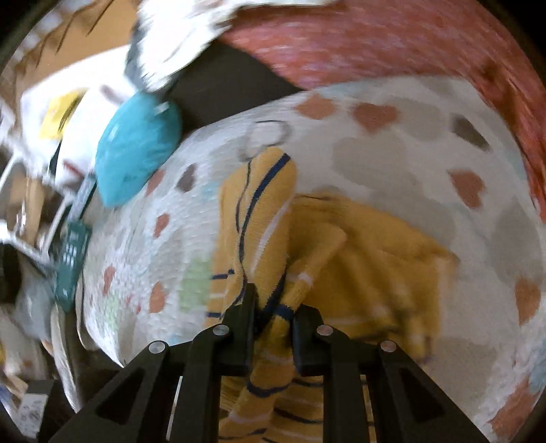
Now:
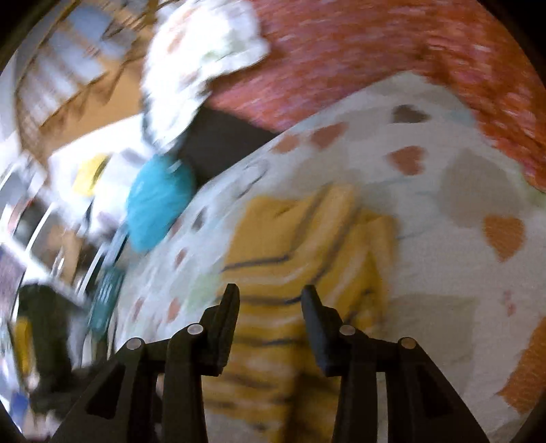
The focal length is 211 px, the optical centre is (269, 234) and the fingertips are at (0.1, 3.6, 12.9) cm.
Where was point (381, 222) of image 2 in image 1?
[442, 255]
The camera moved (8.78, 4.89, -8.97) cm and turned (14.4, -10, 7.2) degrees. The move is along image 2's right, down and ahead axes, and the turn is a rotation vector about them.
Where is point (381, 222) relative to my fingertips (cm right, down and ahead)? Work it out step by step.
Same point in image 1: (442, 255)
Lens distortion: too large to triangulate
Estimated depth ≈ 20.4 cm
Right of the camera ≈ 12.0 cm
Down from the camera ≈ -1.3 cm
From the fingertips = (right, down, depth) - fingertips = (12.0, -1.3, 20.4) - (0.1, 3.6, 12.9) = (11.9, -4.9, 7.5) cm
If I closed now, would that point be between the fingertips? no
